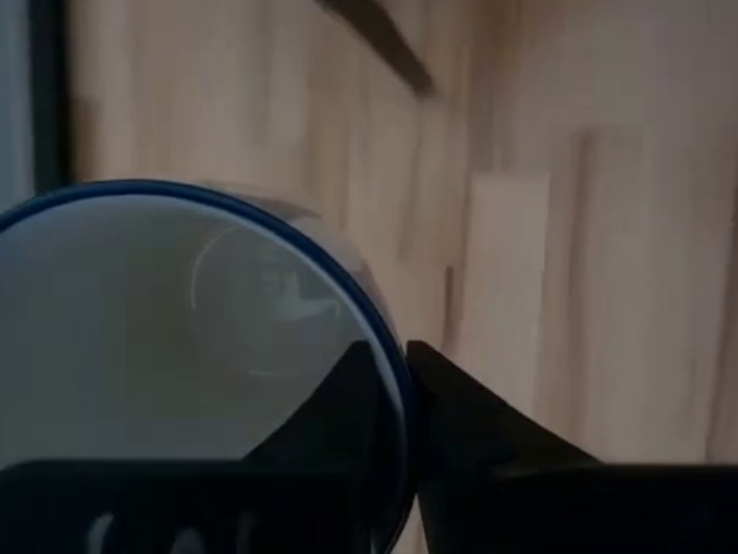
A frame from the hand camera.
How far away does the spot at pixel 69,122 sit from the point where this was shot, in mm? Around 308 millimetres.
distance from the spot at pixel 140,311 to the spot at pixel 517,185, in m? Best guess: 0.21 metres.
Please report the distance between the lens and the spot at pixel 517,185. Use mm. That's 274 millimetres.
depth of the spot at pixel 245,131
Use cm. 29 centimetres from the camera.
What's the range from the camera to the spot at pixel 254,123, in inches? 11 inches from the camera.
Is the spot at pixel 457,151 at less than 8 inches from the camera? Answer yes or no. No.
